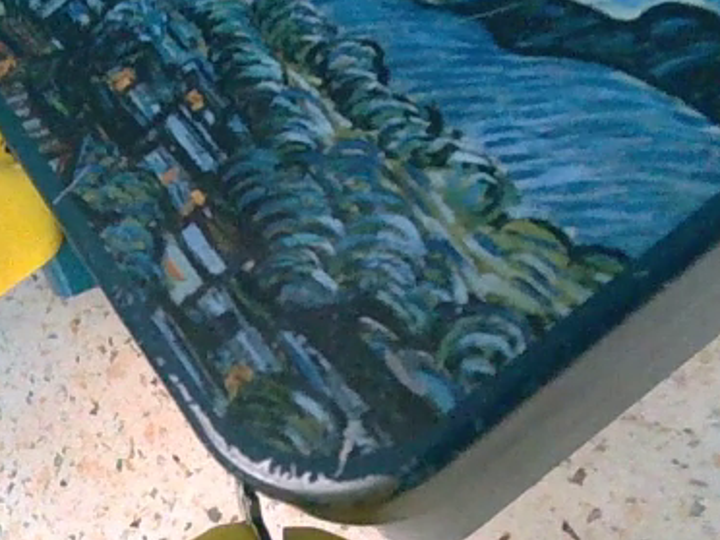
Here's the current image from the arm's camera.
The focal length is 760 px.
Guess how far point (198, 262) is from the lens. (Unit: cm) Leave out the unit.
7.5
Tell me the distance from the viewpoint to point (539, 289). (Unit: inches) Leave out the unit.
2.7
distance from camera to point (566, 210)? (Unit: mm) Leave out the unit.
71
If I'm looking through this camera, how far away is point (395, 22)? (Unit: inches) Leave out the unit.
3.2
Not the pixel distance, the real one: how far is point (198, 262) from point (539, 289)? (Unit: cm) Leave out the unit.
3.3
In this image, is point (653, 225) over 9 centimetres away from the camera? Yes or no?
no
